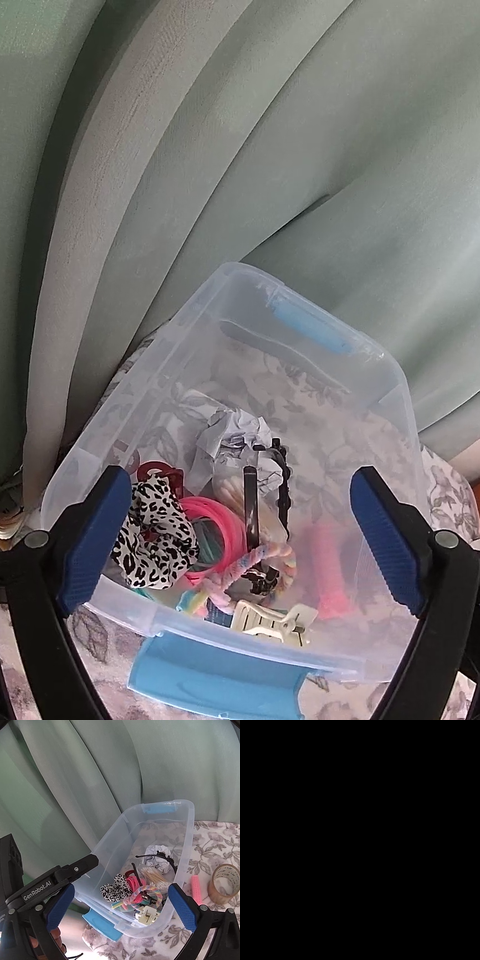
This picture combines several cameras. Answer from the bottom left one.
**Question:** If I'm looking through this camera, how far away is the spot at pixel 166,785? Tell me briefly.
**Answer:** 12.3in from the camera.

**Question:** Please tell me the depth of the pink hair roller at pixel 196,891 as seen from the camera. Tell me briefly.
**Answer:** I'd estimate 7.9in.

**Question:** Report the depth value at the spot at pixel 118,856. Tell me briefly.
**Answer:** 12.7in.

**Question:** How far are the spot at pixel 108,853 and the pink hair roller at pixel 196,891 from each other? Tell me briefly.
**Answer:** Roughly 9.5in in a straight line.

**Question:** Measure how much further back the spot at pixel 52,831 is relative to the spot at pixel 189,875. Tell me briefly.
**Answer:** That's about 2.7in.

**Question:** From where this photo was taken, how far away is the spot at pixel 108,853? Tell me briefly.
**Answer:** Close to 11.5in.

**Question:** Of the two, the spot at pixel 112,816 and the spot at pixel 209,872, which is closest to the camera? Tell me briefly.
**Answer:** The spot at pixel 209,872 is the nearer one.

